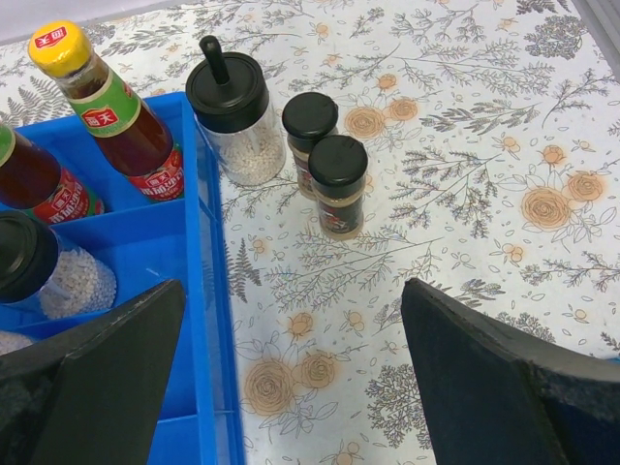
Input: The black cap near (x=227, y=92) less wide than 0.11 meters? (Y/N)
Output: Y
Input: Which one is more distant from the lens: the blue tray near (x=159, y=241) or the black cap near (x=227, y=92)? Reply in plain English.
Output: The blue tray is further.
